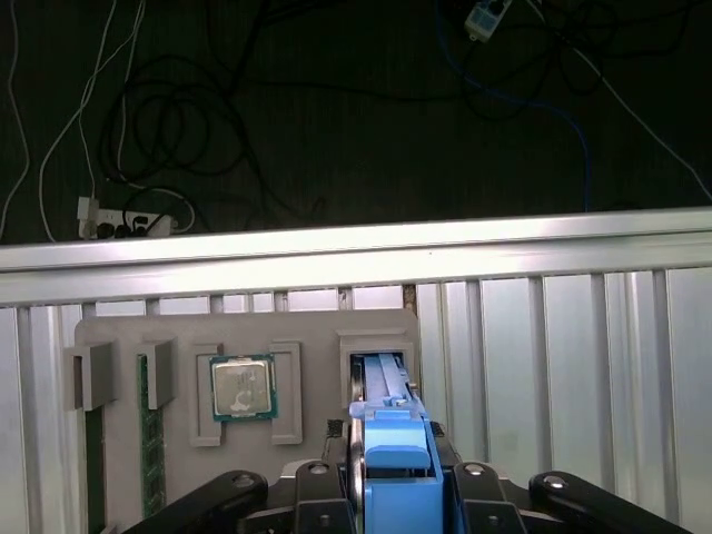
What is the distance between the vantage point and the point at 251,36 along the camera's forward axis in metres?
1.09

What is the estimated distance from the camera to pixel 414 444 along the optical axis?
0.375 ft

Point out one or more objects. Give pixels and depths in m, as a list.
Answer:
- grey tray (302,335): 0.264 m
- disk (384,384): 0.174 m

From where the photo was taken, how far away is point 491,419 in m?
0.28

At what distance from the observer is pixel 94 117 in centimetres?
109.6

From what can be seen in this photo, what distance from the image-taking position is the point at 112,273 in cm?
27.1

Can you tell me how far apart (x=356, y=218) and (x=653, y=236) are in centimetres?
84.9

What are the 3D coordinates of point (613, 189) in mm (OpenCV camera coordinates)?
(663, -215, 1124)

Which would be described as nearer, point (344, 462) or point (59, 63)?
point (344, 462)

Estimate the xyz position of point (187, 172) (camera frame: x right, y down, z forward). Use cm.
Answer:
(-42.1, -24.9, 109.3)

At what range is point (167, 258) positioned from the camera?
0.887 ft

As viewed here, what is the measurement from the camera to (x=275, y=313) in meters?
0.27

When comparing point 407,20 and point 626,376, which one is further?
point 407,20

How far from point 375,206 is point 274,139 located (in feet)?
0.99

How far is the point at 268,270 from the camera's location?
273mm

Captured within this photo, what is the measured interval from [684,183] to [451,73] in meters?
0.67

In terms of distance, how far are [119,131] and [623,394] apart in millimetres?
1200

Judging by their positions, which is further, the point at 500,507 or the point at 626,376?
the point at 626,376
